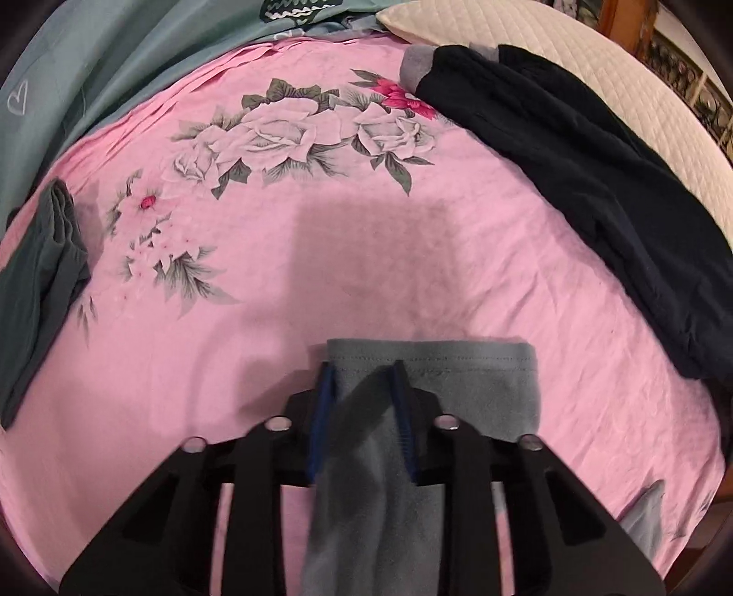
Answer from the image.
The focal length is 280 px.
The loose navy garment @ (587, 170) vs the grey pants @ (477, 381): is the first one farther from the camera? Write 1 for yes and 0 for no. 1
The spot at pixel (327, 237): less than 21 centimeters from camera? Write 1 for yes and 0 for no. 1
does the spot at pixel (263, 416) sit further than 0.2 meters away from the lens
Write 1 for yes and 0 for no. 0
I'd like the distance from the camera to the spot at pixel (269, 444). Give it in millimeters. 66 millimeters
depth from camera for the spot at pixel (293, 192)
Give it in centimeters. 16.5 centimeters
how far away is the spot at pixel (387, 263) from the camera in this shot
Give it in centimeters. 14.7 centimeters
